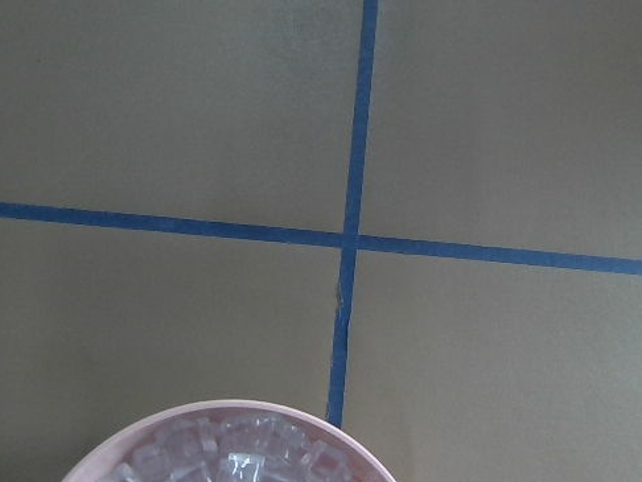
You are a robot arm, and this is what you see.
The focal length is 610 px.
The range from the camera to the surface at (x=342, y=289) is 15.9 inches.
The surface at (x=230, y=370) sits 15.5 inches from the camera.
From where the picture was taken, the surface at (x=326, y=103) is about 16.5 inches away.
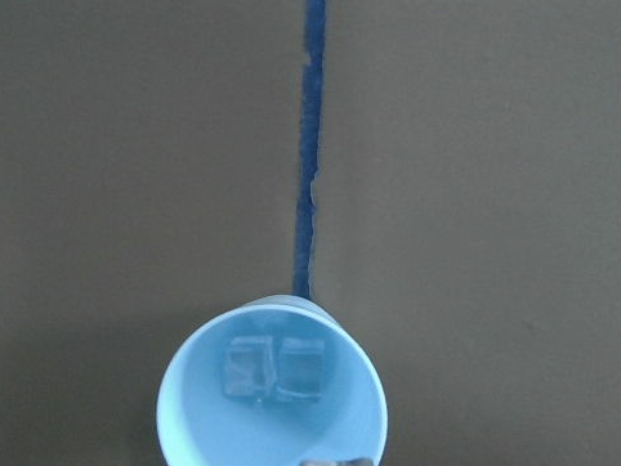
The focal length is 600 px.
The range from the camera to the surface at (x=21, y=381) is 11.2 inches.
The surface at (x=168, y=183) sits 10.9 inches from the camera.
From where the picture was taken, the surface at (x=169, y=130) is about 10.9 inches away.
